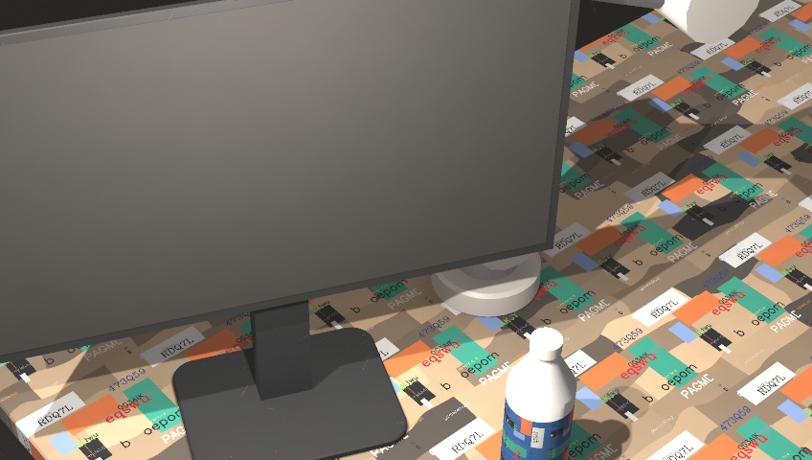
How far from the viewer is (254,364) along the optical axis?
1476mm

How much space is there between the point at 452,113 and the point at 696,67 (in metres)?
0.766

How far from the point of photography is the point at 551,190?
1.397 metres

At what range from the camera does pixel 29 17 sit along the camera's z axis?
3251 millimetres

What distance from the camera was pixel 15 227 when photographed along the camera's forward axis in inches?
48.32

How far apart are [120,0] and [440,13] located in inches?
87.78

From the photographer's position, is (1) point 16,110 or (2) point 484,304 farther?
(2) point 484,304

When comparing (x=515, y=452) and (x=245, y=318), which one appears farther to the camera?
(x=245, y=318)

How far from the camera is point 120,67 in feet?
3.796

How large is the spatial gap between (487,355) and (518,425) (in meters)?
0.214

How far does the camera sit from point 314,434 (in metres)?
1.444

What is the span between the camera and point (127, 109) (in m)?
1.185

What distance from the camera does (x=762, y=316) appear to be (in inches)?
62.81

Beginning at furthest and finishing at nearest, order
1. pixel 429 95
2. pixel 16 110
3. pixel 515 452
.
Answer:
pixel 515 452
pixel 429 95
pixel 16 110

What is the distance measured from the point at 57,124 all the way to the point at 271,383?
0.410 m

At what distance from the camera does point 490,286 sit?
1576 millimetres

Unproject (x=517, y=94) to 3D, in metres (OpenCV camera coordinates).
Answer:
(0.102, -0.124, 1.305)

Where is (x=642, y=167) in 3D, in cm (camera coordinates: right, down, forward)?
(29.8, -7.9, 179.5)

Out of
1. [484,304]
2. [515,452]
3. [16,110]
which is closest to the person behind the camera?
[16,110]

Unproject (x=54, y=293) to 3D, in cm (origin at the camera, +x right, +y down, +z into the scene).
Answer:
(-31.8, 5.8, 128.8)

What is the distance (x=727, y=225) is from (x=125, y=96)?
825 mm

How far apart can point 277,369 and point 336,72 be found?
36.7 cm
